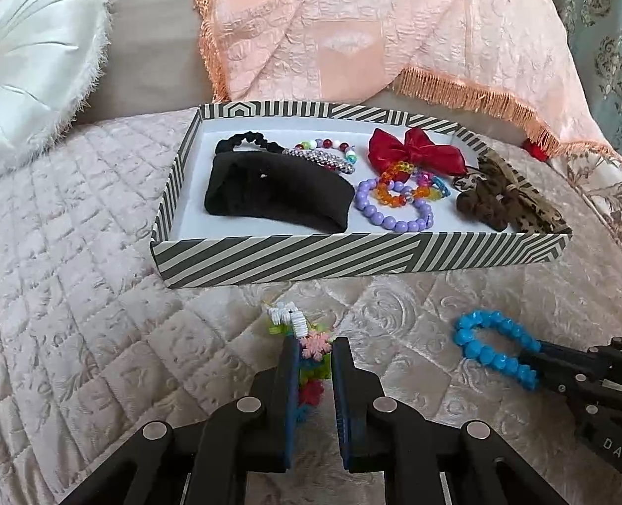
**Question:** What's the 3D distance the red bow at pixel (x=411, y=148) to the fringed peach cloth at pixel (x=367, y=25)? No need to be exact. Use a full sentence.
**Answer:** The 3D distance between the red bow at pixel (x=411, y=148) and the fringed peach cloth at pixel (x=367, y=25) comes to 244 millimeters.

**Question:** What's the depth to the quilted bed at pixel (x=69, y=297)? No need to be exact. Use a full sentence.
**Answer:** The distance between the lens and the quilted bed at pixel (x=69, y=297) is 147 millimeters.

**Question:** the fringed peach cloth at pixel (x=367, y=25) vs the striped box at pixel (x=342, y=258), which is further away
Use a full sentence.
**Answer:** Between the striped box at pixel (x=342, y=258) and the fringed peach cloth at pixel (x=367, y=25), the one that lies farther from the camera is the fringed peach cloth.

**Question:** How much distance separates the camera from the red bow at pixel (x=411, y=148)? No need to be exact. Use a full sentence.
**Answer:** The camera sees the red bow at pixel (x=411, y=148) at a depth of 289 millimeters.

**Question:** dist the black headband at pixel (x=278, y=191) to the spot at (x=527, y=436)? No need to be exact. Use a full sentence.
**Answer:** The distance of the black headband at pixel (x=278, y=191) from the spot at (x=527, y=436) is about 212 millimeters.

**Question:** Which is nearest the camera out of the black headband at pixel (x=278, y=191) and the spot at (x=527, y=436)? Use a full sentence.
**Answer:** For the black headband at pixel (x=278, y=191) versus the spot at (x=527, y=436), closer to the camera is the spot at (x=527, y=436).

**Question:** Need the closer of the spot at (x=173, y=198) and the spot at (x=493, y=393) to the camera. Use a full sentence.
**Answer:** Of the spot at (x=173, y=198) and the spot at (x=493, y=393), the shallower in depth is the spot at (x=493, y=393).

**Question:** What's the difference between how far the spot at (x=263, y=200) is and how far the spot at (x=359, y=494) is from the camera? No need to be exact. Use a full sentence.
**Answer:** Relative to the spot at (x=359, y=494), the spot at (x=263, y=200) is further back by 108 millimeters.

